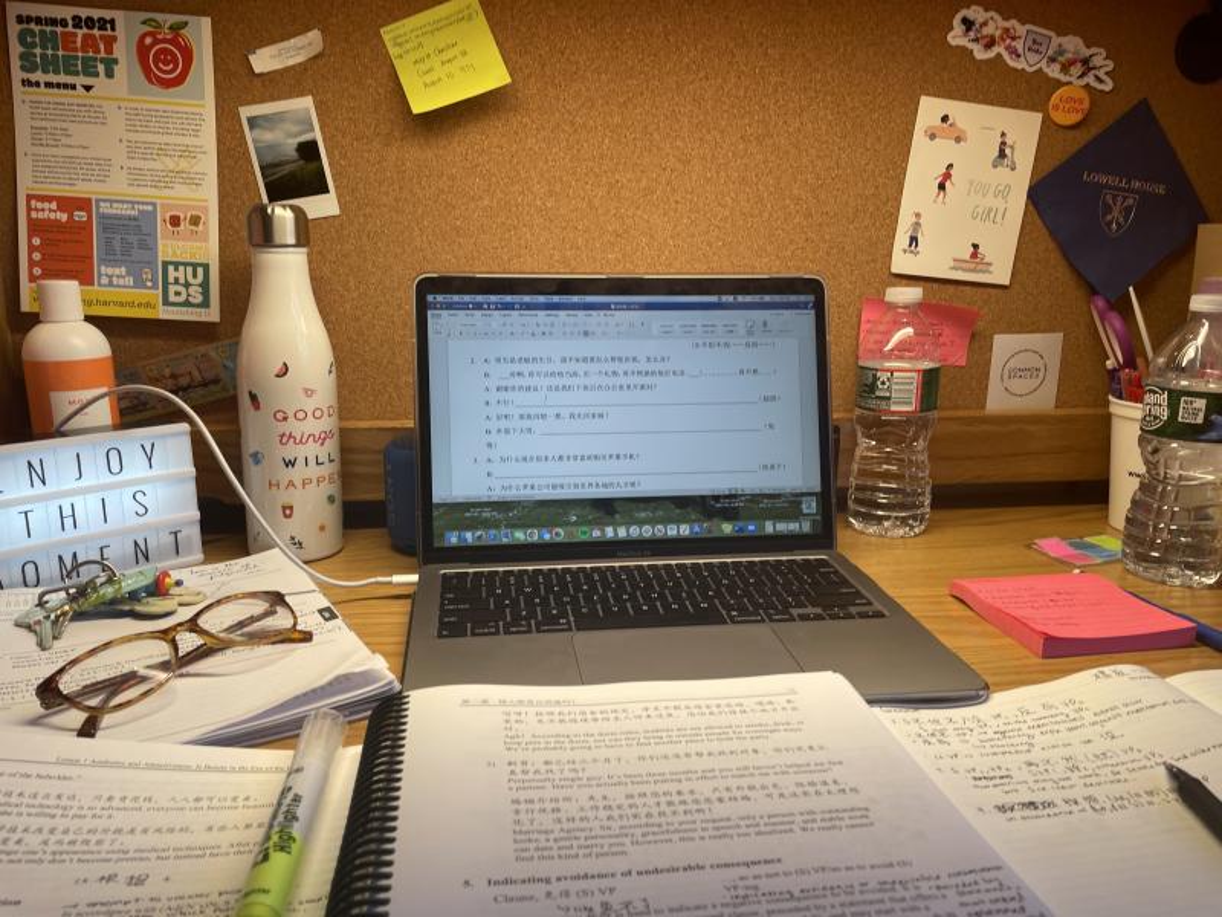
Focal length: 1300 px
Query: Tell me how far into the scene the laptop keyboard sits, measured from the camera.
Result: About 79.1 centimetres.
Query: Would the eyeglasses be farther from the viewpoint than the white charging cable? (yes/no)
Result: No.
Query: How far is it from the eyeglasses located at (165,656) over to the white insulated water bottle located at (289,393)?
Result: About 20.6 centimetres.
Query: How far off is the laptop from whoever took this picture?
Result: About 85.8 centimetres.
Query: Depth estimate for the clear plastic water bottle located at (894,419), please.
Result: About 99.2 centimetres.
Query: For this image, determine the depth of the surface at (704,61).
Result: About 92.4 centimetres.
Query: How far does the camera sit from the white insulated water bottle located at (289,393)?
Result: About 83.3 centimetres.
